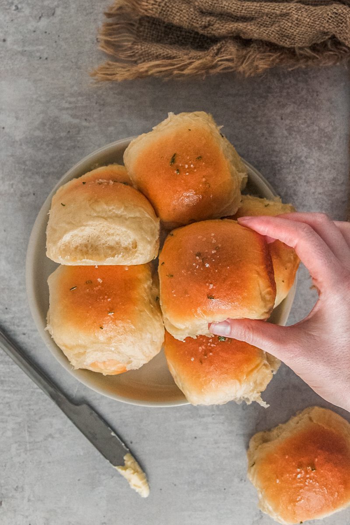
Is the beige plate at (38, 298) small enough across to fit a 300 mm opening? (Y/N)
Y.
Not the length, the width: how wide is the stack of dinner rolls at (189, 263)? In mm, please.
170 mm.
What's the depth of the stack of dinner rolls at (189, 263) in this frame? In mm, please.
373 mm.
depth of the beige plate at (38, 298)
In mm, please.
435 mm.
